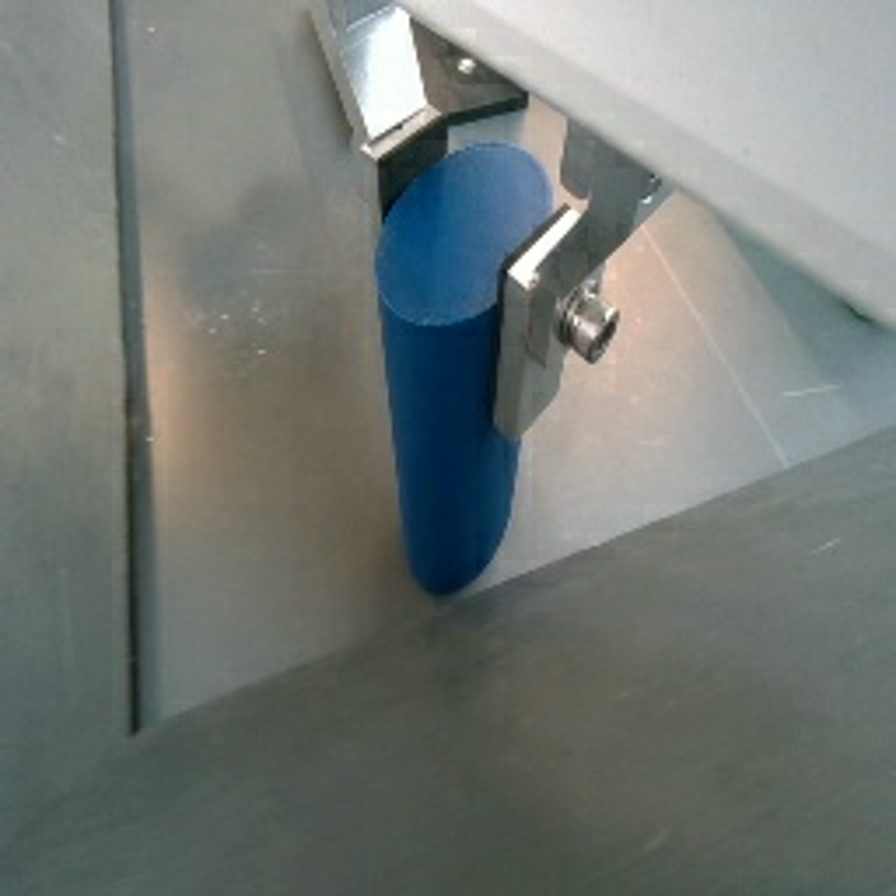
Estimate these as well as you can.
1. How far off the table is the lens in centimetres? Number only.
18.5
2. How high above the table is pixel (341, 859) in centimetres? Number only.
6.7
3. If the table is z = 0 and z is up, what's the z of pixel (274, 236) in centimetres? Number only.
0.0
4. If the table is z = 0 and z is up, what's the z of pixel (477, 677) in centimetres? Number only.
4.0
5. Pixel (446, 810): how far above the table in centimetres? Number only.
6.7
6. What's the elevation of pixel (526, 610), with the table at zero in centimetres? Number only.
2.4
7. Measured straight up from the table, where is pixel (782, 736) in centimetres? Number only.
8.0
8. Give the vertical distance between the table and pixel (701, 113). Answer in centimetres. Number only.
14.6
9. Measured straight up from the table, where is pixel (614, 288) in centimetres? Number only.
0.0
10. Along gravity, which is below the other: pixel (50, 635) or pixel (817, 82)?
pixel (50, 635)
